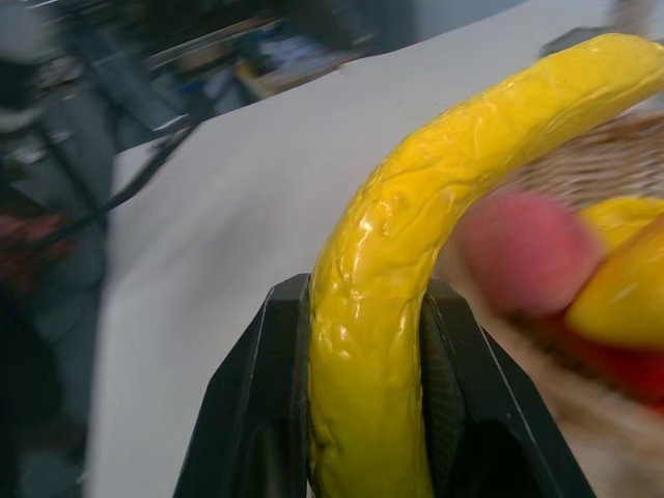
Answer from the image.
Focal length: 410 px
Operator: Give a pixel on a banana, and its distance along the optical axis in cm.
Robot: column 393, row 292, 6.9 cm
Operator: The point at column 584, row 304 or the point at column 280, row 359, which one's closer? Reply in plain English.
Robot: Between the point at column 280, row 359 and the point at column 584, row 304, the one closer to the camera is the point at column 280, row 359.
